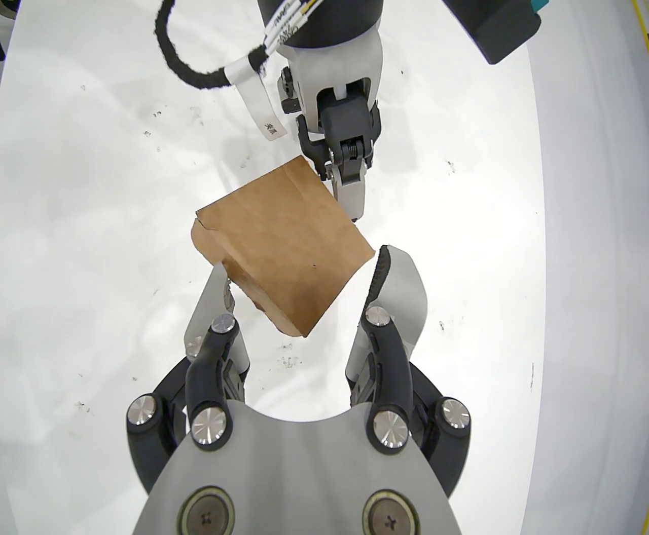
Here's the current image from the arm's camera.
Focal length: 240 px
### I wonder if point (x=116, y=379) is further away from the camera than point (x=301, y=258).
yep

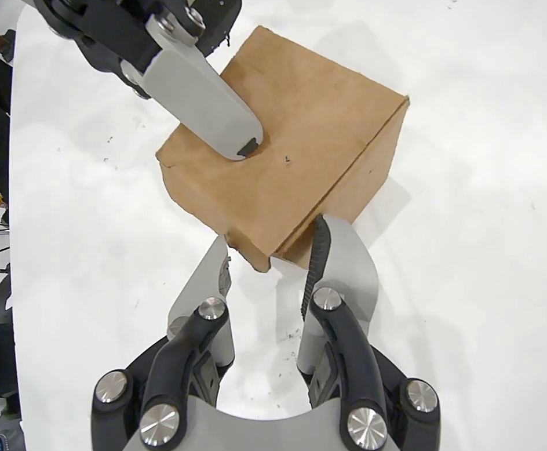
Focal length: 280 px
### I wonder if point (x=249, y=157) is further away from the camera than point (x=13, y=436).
nope

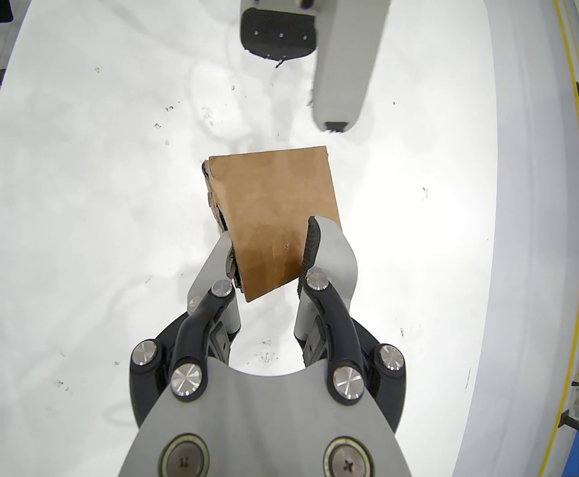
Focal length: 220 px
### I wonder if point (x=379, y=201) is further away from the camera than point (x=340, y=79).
yep

